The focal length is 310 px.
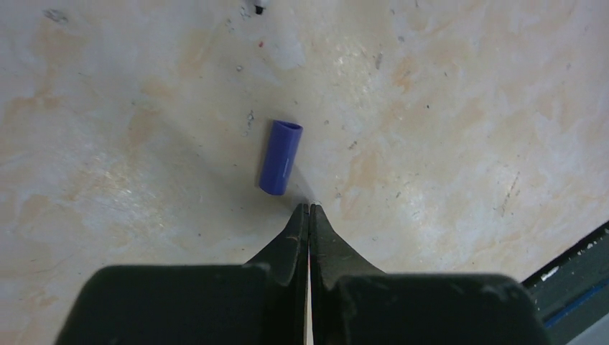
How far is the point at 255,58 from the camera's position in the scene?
118mm

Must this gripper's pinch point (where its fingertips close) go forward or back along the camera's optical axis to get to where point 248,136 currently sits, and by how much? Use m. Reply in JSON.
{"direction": "back", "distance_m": 0.020}

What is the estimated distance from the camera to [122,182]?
12.1cm

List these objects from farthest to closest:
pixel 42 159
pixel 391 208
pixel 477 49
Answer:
1. pixel 391 208
2. pixel 477 49
3. pixel 42 159

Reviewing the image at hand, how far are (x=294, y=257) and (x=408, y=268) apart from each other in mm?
134

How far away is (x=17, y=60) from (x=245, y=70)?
0.071 m

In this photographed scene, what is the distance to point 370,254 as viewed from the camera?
0.179 metres

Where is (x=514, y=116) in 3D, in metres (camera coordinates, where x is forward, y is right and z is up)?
(0.171, 0.114, 0.031)

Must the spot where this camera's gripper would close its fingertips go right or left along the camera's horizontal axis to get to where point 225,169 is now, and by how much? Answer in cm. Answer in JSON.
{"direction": "left", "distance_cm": 3.6}

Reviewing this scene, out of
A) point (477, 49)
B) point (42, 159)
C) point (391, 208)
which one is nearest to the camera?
point (42, 159)

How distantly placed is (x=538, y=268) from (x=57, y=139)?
315 mm

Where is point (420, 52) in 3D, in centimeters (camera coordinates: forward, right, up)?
(13.8, 5.0, 5.4)

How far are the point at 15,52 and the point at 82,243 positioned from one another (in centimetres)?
7.3

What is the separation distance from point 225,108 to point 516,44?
5.68 inches

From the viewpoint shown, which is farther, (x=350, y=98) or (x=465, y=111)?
(x=465, y=111)

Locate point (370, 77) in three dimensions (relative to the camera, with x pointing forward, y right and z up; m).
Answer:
(0.136, 0.027, 0.041)

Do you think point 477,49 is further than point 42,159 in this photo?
Yes

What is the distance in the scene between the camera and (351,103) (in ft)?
0.452

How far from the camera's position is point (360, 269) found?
2.95 inches

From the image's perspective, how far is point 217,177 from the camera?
133mm

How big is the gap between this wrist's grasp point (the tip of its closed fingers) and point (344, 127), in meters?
0.043

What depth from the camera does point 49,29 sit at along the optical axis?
9.6 centimetres

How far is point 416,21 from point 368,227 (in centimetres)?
10.3

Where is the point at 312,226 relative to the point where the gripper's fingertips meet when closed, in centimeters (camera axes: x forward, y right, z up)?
(-3.4, 0.1, 0.0)

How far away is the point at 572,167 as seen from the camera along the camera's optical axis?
0.673ft

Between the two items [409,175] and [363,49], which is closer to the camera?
[363,49]

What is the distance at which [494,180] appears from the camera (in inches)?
7.33
